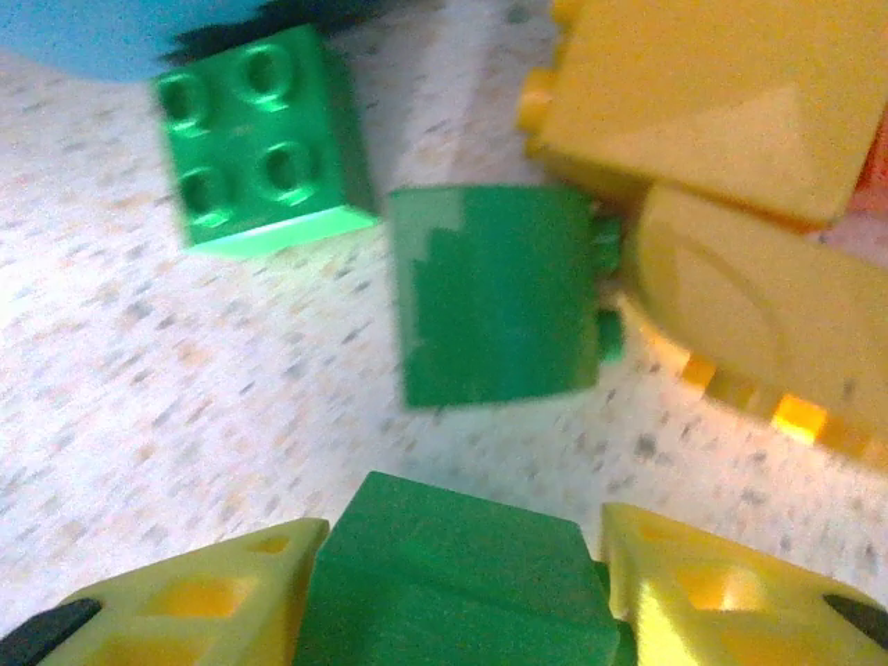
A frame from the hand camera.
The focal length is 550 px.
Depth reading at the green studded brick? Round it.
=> Close to 4 inches.
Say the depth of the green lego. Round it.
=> Roughly 3 inches.
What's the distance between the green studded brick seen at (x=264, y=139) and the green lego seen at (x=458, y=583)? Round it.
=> It comes to 3 inches.
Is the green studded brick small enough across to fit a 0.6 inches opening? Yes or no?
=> no
